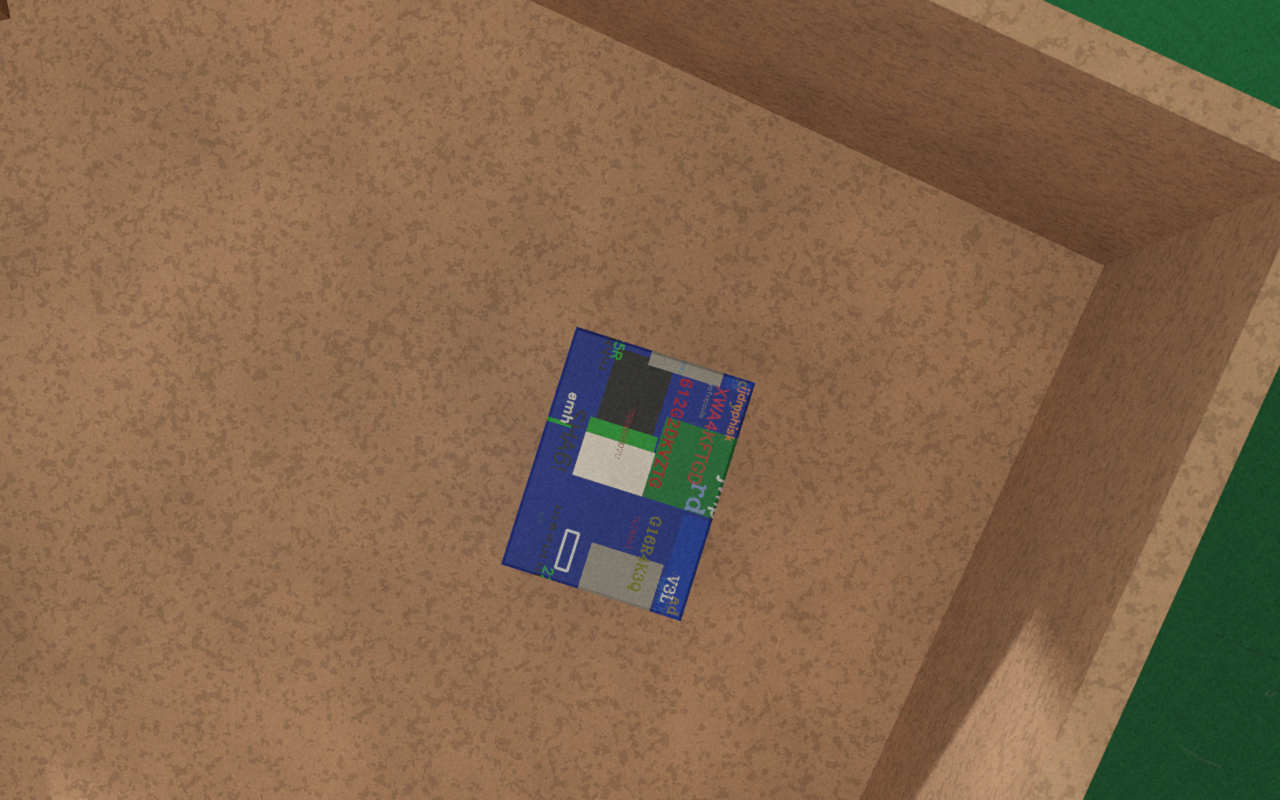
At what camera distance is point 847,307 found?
0.540 meters

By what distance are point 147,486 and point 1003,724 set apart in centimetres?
26.1

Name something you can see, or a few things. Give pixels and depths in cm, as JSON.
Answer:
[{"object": "box", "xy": [628, 473], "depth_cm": 48.5}]

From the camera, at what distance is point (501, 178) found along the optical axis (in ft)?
1.775

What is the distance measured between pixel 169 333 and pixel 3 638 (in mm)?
101

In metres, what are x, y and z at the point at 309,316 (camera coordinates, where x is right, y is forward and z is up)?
(-0.096, 0.540, 0.024)

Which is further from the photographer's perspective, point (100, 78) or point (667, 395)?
point (100, 78)

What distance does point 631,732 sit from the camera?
0.536m

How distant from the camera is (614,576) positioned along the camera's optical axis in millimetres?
484

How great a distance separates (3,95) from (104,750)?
193mm

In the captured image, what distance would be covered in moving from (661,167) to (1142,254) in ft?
0.457

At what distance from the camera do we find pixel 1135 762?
538 mm

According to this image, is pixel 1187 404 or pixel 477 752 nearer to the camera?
pixel 1187 404

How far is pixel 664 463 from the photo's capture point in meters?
0.485

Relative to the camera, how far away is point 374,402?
1.768 feet

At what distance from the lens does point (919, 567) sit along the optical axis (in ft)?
1.763

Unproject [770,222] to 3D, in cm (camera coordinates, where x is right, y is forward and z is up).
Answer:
(3.8, 54.1, 5.2)

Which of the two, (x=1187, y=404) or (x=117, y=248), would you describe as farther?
(x=117, y=248)
